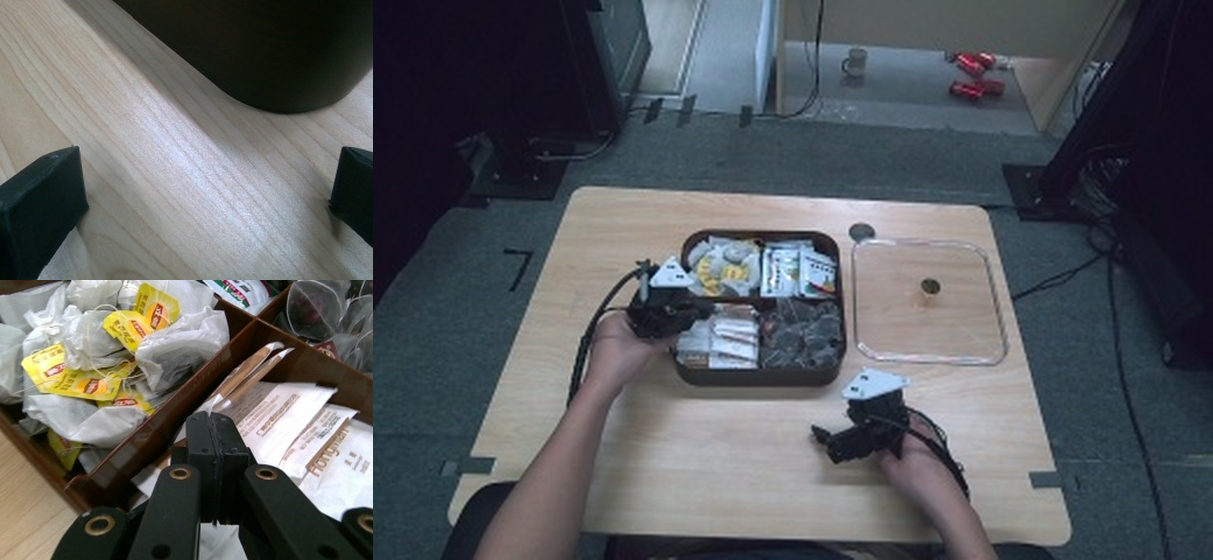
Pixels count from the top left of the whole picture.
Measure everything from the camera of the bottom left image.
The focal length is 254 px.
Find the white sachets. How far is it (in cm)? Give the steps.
Location: (311, 438)
Opposite edges: (304, 430), (323, 445)
Size in the image = √((323 − 304)² + (445 − 430)²) = 24 px
Physical size ≈ 1.1 cm
Distance = focal length × physical size ÷ size in the image = 254 × 1.1 ÷ 24 = 11.6 cm
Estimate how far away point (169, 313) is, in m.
0.146
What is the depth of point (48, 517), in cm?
13.5
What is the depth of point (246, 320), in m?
0.143
